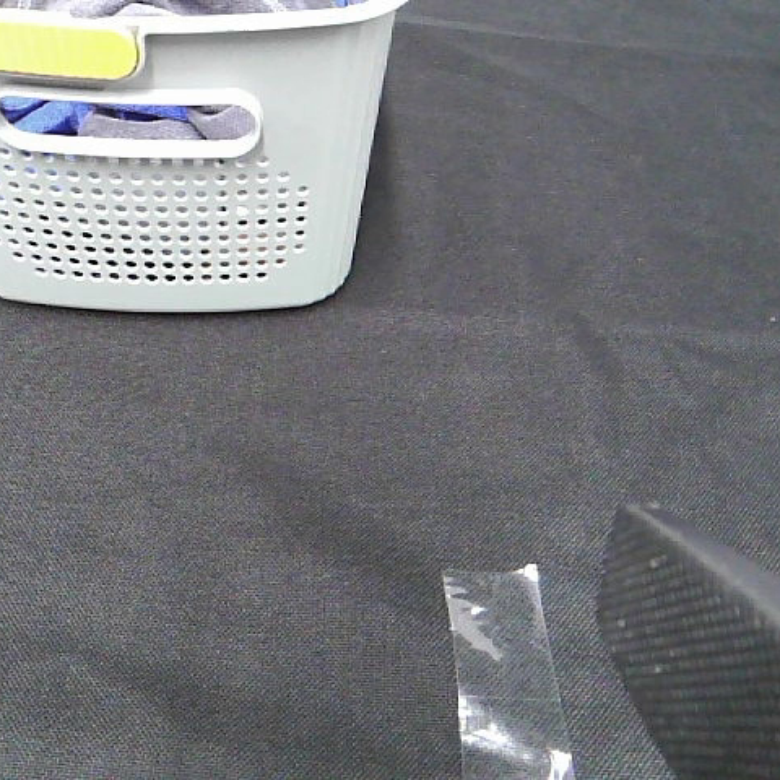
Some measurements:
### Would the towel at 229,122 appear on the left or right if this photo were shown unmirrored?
Left.

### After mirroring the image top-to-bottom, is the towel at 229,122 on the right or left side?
Left.

